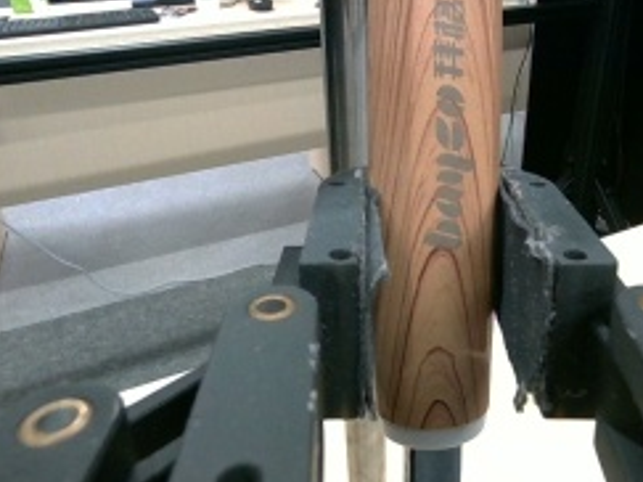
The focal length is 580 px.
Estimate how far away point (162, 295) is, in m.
1.587
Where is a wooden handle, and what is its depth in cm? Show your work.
Location: (435, 25)
Edges: (369, 152), (496, 152)
Size in the image = 496 - 369 = 127 px
Real size ~ 2.2 cm
Depth = focal length * real size / size in the image = 580 * 2.2 / 127 = 10.0 cm
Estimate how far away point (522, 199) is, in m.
0.096
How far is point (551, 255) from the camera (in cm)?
7.9
